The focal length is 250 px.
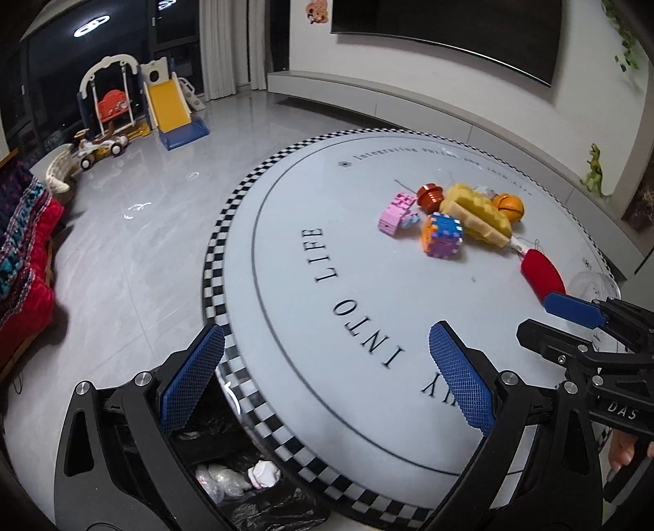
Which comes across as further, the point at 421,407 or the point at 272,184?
the point at 272,184

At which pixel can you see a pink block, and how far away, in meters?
(394,212), 0.289 meters

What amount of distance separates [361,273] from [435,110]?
133.9cm

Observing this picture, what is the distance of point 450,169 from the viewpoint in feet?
1.485

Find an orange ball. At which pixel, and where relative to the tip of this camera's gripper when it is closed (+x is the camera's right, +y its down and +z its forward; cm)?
(509,206), offset (27.5, -11.9, 18.0)

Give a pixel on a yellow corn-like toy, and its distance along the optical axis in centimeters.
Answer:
(480, 218), 27.4 centimeters

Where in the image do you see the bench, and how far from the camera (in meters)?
(347, 326), 0.220 meters

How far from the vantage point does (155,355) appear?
0.554 meters

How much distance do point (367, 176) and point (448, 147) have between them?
1.023ft

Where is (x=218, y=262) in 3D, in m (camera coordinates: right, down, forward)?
(-0.122, 0.002, 0.260)

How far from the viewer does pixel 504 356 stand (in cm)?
19.7

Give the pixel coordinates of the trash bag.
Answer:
(244,486)

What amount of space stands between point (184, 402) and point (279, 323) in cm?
15.3

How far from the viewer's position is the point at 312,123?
69.53 inches

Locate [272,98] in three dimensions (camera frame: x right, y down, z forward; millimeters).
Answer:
(-661, -1883, 2444)

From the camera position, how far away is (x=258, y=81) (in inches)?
108.47

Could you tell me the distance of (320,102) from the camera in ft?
5.647

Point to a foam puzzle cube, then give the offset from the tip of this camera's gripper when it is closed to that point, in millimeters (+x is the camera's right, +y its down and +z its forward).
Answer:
[443, 235], offset (126, -64, 127)

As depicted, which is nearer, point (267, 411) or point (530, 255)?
point (267, 411)

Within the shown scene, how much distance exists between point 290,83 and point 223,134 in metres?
0.755

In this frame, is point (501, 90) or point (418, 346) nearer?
point (418, 346)

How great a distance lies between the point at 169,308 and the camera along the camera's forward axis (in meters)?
0.662

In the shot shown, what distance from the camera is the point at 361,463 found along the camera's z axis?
14.0 centimetres
